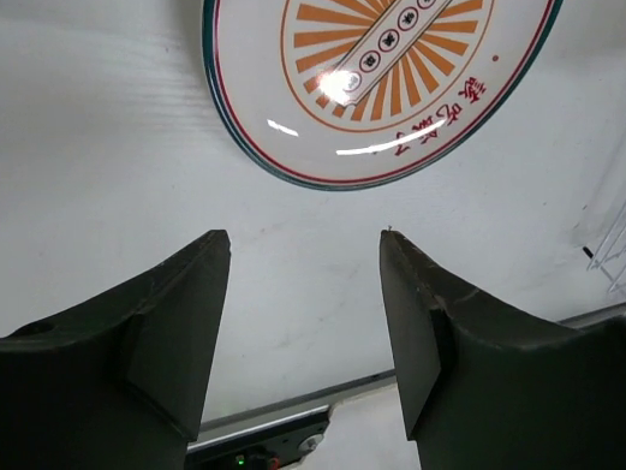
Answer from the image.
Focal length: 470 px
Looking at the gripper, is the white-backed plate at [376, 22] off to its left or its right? right
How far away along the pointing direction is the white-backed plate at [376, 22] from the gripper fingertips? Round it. 11 cm
